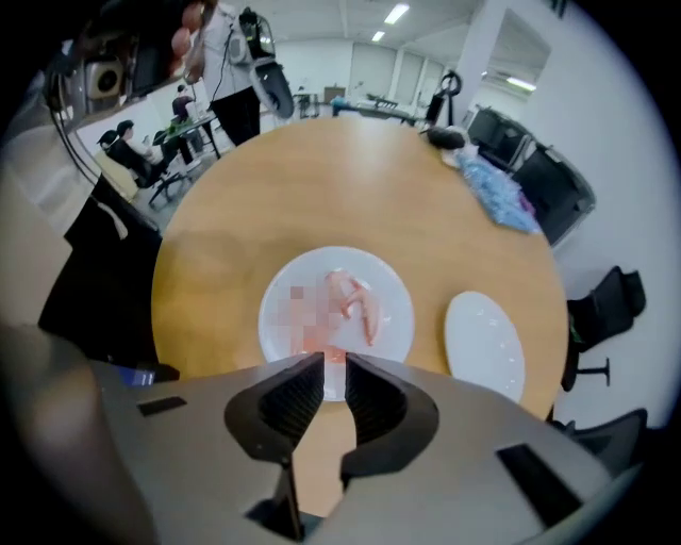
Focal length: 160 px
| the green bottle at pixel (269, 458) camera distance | green bottle not visible |
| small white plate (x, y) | (278, 308) |
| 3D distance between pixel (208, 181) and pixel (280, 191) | 7.3 inches |
